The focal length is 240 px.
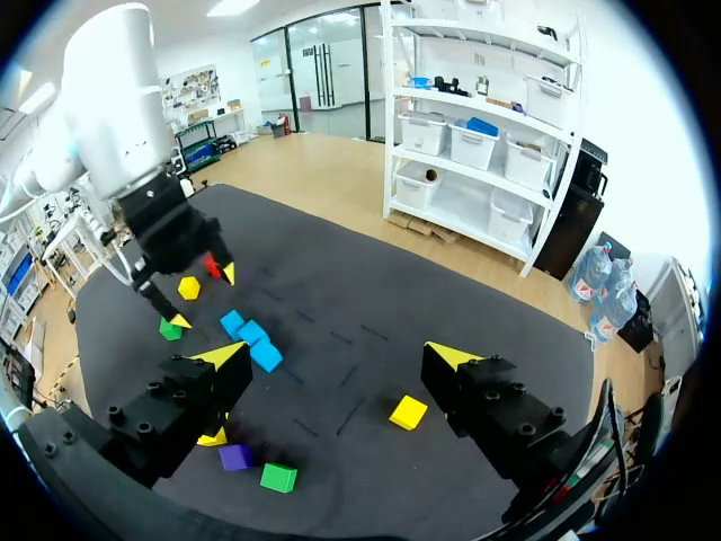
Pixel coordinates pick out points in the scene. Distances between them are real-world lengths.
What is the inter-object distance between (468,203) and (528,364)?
1.49 metres

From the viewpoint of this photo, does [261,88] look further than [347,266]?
Yes

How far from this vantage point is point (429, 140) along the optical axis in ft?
3.85

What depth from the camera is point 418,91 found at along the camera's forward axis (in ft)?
3.41

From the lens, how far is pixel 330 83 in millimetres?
2646

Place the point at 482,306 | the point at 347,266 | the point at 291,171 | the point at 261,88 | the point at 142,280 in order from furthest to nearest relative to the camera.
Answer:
the point at 261,88, the point at 291,171, the point at 347,266, the point at 482,306, the point at 142,280

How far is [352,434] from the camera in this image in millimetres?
226

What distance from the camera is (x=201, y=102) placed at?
2.46 m

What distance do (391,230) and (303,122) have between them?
2826 mm

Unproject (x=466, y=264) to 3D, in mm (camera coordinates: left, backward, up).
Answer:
(-727, -1306, -8)

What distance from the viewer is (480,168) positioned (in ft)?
3.54

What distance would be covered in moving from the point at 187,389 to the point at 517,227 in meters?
1.49

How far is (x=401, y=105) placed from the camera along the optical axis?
4.832 feet

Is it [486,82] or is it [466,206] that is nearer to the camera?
[486,82]

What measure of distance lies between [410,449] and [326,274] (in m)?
0.30

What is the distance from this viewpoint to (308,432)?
0.23 m

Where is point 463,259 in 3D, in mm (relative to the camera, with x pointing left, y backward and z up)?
(-718, -1335, 20)

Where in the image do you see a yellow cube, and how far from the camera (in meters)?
(408, 411), 0.216 meters
